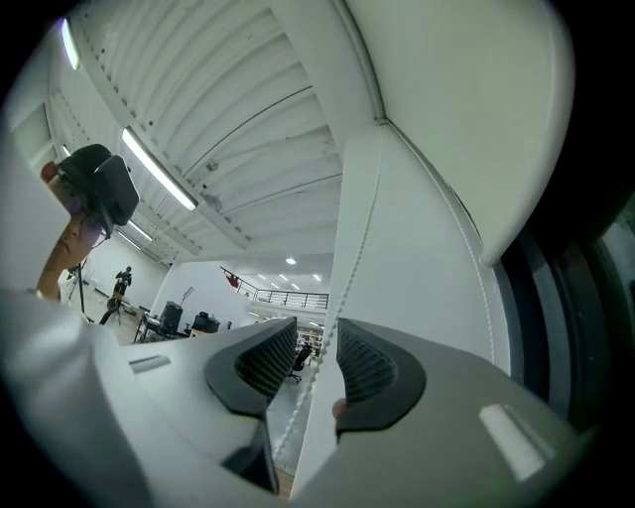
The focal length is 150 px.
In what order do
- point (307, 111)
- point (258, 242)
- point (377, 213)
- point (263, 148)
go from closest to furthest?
point (377, 213) → point (307, 111) → point (263, 148) → point (258, 242)

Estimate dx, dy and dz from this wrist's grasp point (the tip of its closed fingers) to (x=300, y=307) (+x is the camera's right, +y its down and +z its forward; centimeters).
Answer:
(-68.5, 235.9, 576.6)

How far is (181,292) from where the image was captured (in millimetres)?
3548

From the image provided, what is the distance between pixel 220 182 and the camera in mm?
1422

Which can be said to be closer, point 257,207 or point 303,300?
point 257,207

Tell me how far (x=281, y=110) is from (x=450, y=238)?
4.019ft

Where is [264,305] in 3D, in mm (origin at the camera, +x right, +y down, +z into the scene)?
(-2213, 2392, 5880)

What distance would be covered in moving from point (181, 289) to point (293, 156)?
16.661ft

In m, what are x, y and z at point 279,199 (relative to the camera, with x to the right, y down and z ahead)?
(-0.406, -0.523, 1.544)

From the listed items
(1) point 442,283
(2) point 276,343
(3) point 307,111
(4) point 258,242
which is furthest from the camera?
(4) point 258,242

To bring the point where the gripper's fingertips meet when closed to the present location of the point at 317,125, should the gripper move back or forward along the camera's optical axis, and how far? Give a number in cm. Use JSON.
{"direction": "forward", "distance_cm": 77.7}

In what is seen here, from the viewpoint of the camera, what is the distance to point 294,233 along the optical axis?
1978mm

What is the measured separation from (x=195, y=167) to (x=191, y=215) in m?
1.142

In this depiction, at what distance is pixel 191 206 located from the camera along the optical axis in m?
1.320

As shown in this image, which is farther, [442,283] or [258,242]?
[258,242]

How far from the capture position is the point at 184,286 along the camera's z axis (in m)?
3.647

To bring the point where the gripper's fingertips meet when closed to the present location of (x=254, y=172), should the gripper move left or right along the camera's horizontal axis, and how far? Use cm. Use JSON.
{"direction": "left", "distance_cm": 59.7}

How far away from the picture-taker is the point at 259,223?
1.946 metres

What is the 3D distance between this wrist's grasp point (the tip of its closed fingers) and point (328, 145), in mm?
1230

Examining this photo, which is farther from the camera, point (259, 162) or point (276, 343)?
point (259, 162)

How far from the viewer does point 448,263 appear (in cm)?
16.0

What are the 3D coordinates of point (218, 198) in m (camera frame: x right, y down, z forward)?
(-0.896, -0.451, 1.186)

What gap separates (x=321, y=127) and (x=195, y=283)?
535.4cm

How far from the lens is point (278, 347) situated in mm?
76

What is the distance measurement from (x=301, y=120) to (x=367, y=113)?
525 mm

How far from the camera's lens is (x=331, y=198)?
1.424 metres

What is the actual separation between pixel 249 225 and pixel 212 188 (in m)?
0.711
